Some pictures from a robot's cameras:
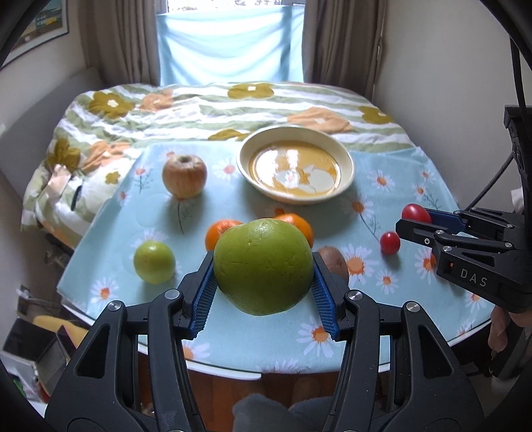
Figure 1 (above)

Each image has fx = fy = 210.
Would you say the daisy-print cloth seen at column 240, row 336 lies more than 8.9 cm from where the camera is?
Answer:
Yes.
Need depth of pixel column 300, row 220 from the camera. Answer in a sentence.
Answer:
The depth is 23.6 cm.
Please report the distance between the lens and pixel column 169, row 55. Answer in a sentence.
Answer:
I'd estimate 114.9 cm.
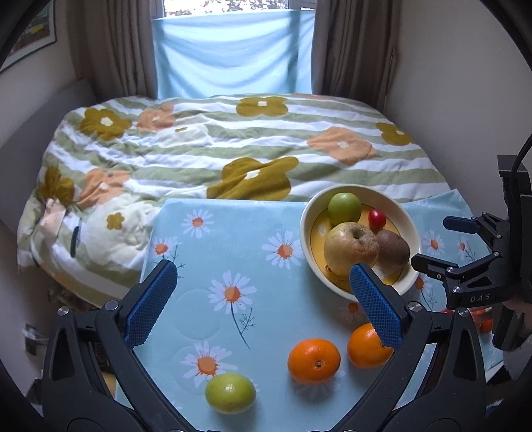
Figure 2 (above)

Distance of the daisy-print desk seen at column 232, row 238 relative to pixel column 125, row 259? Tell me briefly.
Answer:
Around 39.6 cm, point to point.
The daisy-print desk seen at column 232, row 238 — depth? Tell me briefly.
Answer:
Roughly 29.9 cm.
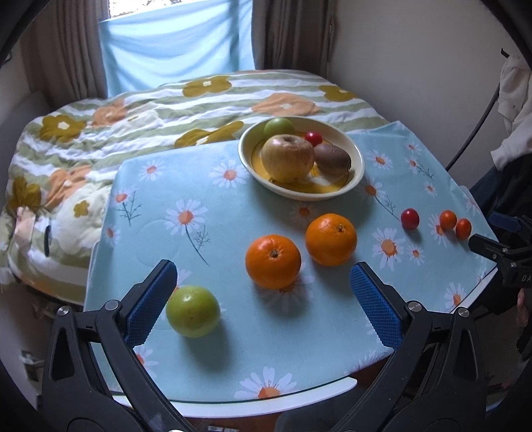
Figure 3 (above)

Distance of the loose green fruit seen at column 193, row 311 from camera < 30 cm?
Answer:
Yes.
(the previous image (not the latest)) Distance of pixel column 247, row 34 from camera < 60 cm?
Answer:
No.
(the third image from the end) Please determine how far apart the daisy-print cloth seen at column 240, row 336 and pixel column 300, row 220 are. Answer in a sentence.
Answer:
It comes to 15.0 cm.
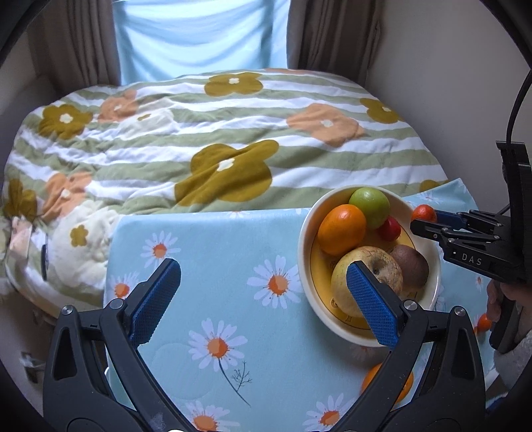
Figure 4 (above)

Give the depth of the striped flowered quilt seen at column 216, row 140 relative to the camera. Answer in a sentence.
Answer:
The striped flowered quilt seen at column 216, row 140 sits about 61.0 cm away.
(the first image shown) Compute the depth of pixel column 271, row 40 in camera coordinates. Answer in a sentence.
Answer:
It's 115.9 cm away.
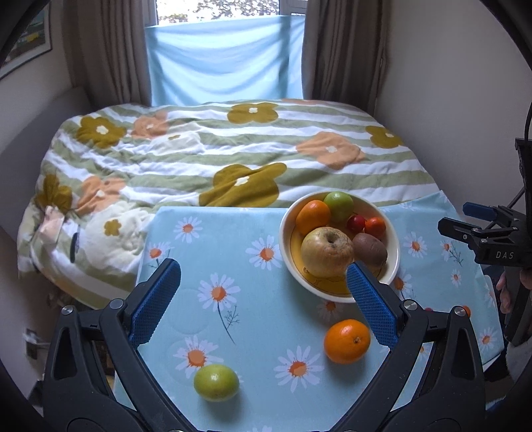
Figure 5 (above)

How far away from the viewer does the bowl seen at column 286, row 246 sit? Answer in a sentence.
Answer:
It's about 29.6 cm away.
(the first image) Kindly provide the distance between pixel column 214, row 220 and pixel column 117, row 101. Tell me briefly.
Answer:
Somewhere around 121.8 cm.
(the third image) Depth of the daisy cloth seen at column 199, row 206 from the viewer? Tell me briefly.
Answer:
Maybe 27.5 cm.
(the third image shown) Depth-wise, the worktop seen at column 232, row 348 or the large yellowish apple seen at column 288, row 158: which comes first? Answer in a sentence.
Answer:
The worktop is closer to the camera.
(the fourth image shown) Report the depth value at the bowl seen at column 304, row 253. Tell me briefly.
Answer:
Maybe 20.1 cm.
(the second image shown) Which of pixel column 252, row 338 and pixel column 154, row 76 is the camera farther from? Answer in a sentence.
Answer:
I'd go with pixel column 154, row 76.
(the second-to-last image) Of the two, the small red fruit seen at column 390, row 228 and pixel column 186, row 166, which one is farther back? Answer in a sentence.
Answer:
The farther one is pixel column 186, row 166.
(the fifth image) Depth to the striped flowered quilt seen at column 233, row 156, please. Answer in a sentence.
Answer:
It's 78.1 cm away.
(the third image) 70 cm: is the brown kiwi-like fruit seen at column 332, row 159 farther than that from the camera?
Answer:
No.
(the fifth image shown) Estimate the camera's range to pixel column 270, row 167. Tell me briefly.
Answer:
Approximately 69.6 cm.
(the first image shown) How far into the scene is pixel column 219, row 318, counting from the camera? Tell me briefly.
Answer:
20.0 cm, roughly.
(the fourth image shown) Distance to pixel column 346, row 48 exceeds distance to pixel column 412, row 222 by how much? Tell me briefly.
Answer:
Approximately 78.9 cm.
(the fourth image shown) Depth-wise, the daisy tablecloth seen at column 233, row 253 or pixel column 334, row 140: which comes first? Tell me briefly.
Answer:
The daisy tablecloth seen at column 233, row 253.
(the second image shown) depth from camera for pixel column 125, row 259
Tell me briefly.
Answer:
46.3 cm or so.
